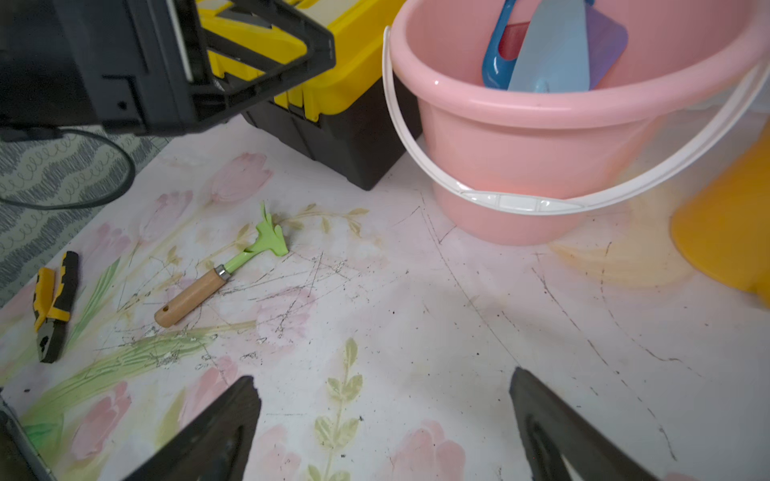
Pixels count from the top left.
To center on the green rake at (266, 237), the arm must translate left.
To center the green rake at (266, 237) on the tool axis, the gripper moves 155 mm left and 75 mm down.
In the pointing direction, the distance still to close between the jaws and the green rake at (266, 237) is 255 mm.
